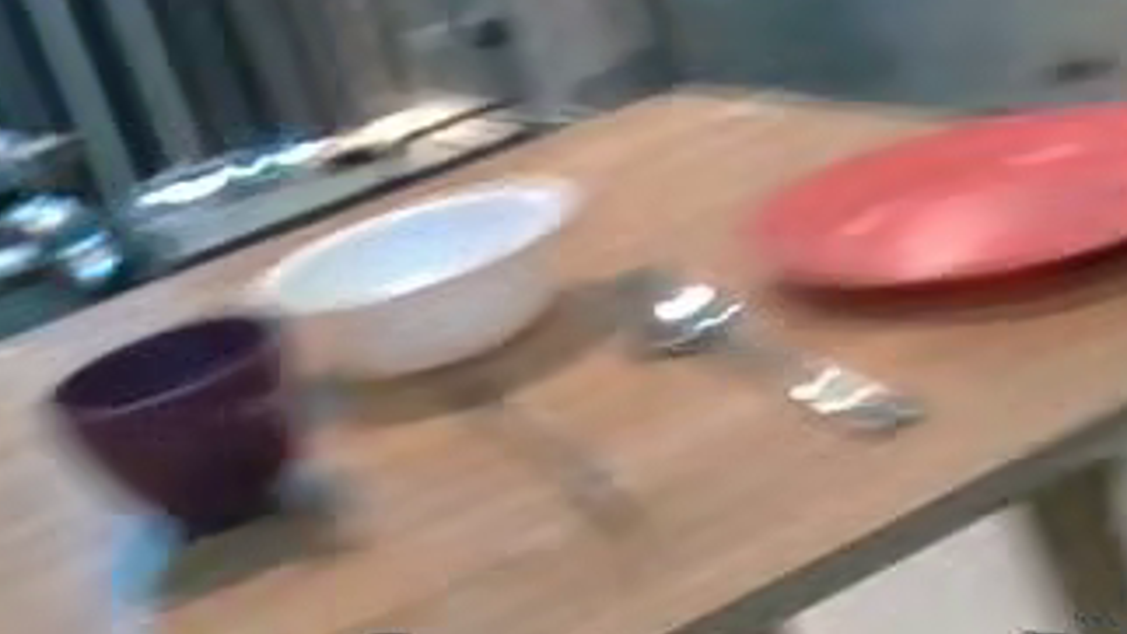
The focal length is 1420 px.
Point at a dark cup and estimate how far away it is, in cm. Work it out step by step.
Pixel: (183, 411)
Opposite edges: (98, 465), (289, 395)
Span in pixels = √((289 - 98)² + (465 - 395)²) = 203 px
Physical span ≈ 7.3 cm
Depth = focal length × physical span / span in pixels = 1420 × 7.3 / 203 = 51.1 cm
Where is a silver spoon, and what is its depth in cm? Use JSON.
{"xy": [680, 320], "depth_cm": 57.3}
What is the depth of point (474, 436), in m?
0.535
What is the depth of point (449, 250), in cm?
70.0
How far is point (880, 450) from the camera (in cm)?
43.0
